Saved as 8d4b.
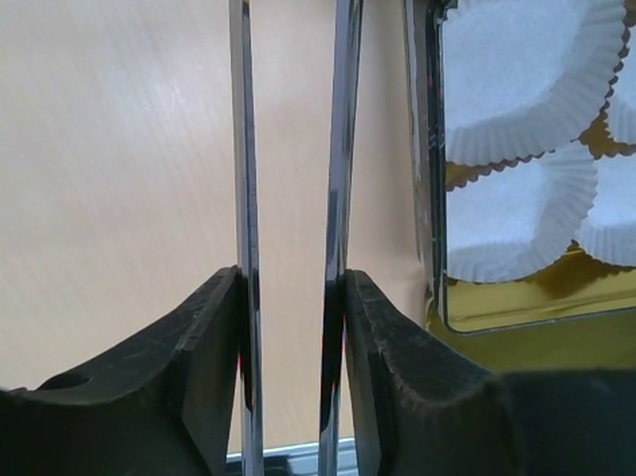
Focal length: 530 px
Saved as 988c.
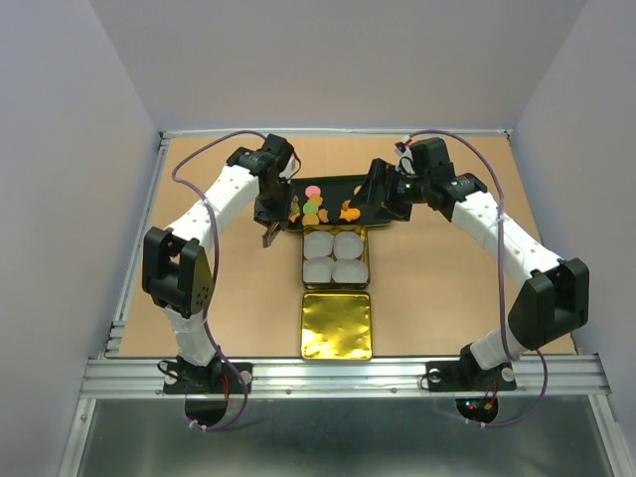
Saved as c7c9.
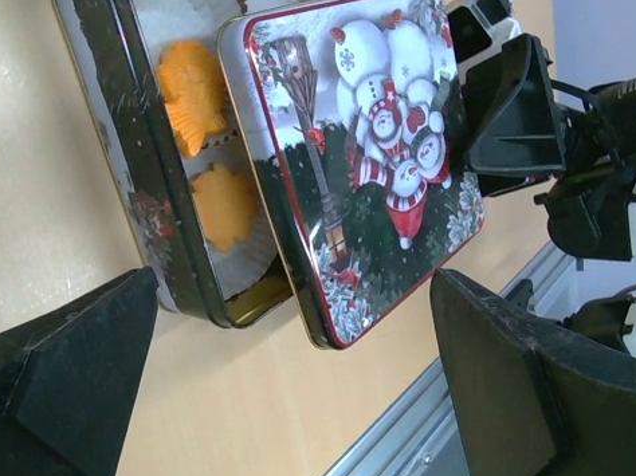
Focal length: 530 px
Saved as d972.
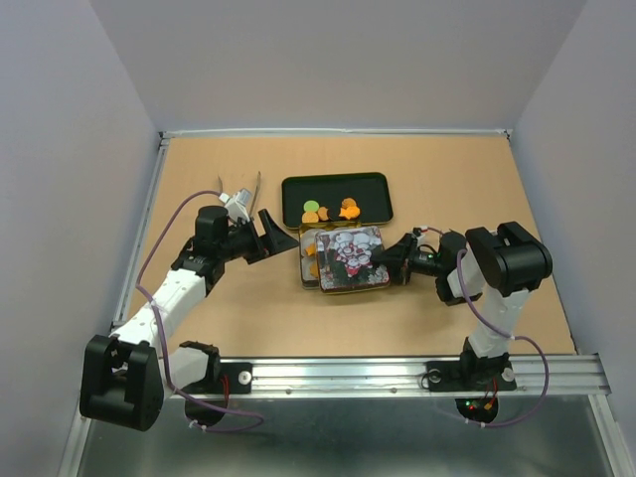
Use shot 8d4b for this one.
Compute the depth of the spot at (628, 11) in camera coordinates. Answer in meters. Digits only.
0.204
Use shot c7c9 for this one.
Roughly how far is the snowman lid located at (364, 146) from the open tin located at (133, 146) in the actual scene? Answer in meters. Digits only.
0.113
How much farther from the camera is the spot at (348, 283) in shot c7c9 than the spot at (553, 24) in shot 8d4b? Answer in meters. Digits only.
0.045
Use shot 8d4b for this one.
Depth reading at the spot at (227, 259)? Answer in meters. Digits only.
0.300
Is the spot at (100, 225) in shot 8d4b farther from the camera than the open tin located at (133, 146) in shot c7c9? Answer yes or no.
yes
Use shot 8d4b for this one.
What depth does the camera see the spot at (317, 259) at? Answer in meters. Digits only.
0.304
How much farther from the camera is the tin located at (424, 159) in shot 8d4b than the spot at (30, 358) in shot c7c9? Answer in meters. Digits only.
0.143
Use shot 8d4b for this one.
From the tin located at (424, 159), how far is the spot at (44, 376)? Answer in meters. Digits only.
0.289
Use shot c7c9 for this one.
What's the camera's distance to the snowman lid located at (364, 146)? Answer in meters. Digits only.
0.269
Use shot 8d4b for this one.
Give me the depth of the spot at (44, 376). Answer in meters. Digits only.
0.351
